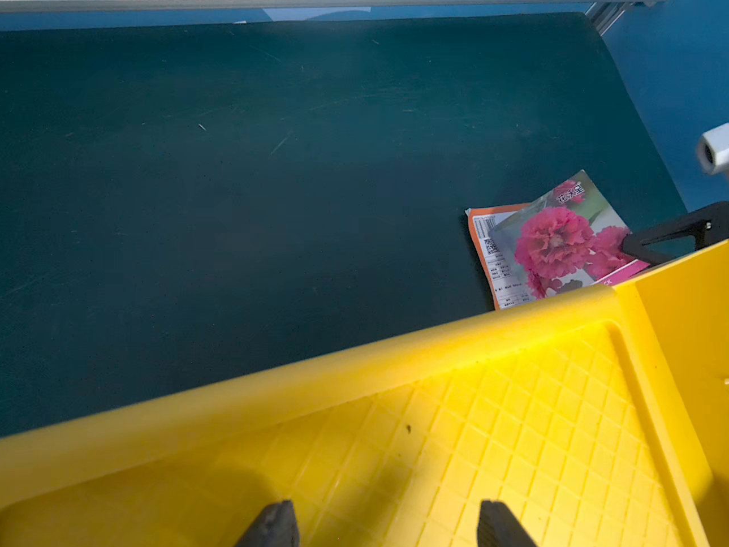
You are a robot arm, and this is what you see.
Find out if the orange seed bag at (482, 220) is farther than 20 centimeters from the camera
yes
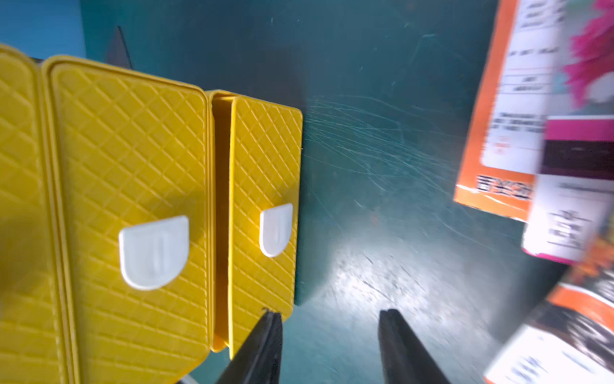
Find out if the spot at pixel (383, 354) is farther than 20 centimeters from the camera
no
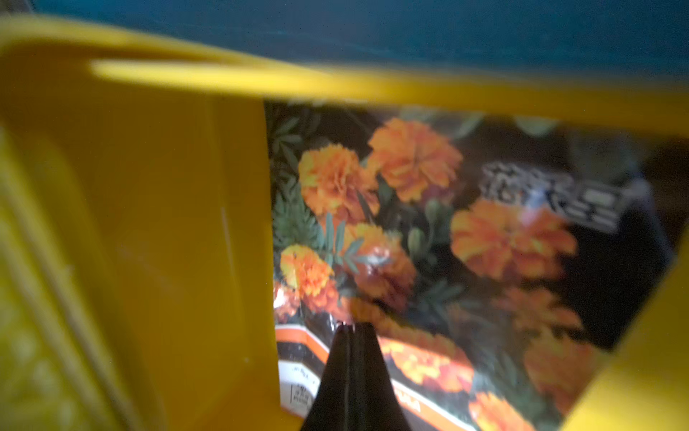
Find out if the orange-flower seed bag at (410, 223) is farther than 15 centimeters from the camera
no
